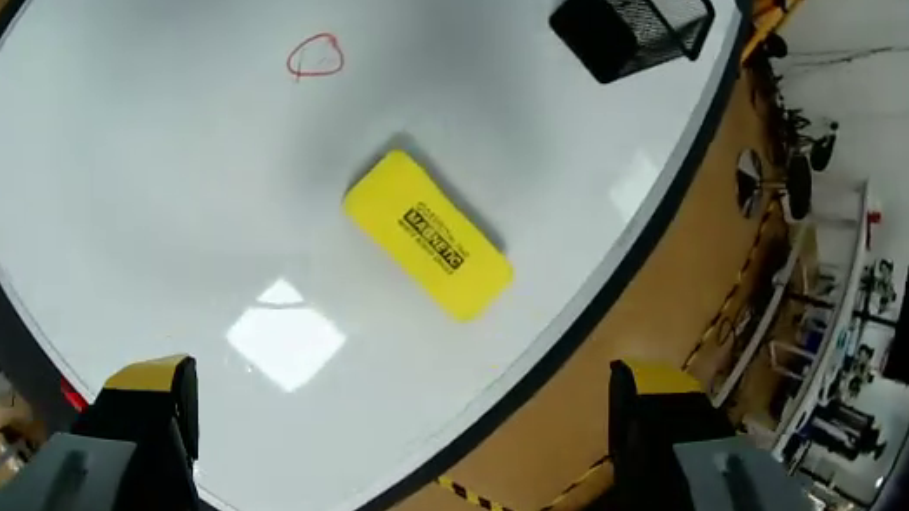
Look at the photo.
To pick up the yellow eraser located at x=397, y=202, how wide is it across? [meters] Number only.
0.047
